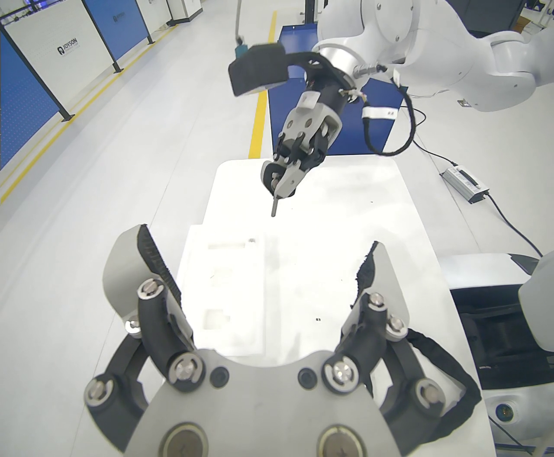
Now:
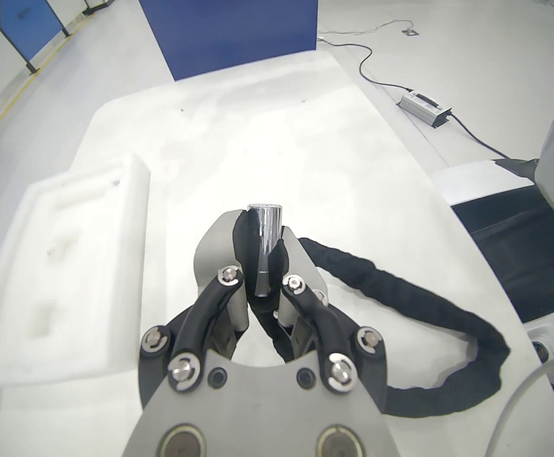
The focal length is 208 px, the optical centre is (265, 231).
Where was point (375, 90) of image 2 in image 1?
[422, 157]
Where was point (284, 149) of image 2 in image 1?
[355, 238]
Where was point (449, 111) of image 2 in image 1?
[486, 191]
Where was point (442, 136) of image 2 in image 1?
[476, 212]
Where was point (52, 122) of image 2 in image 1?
[135, 126]
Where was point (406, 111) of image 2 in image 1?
[447, 183]
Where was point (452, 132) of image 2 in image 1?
[485, 210]
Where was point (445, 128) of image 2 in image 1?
[480, 205]
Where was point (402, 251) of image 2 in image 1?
[419, 325]
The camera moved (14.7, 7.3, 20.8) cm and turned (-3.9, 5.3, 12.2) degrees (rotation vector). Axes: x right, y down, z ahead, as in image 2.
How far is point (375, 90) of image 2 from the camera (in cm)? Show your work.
Match in image 1: (422, 157)
Lens distortion: too large to triangulate
Depth ≈ 137.2 cm
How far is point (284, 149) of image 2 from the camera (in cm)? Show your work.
Match in image 1: (355, 238)
Lens distortion: small
Corrected for the turn = (355, 238) rotated by (3.9, -5.3, -12.2) degrees = (331, 207)
Shift in y = 207 - 149 = 58 px
Pixels from centre = 207 - 231 = -24 px
Depth = (focal length × move down - pixels from centre × move ahead) / shift = (208 × 7.3 - (-24) × 20.8) / 58 = (1518.4 - (-499.2)) / 58 = 2017.6 / 58 = 34.8 cm
